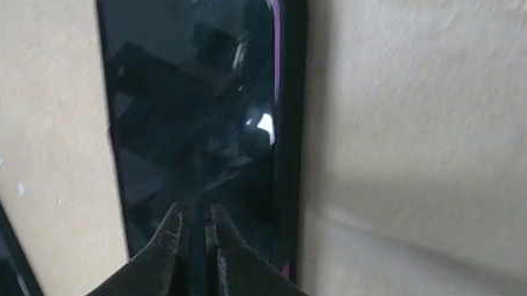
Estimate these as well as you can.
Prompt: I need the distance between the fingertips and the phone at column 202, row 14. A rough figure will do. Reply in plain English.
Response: The distance from the fingertips to the phone at column 202, row 14 is 6 centimetres.

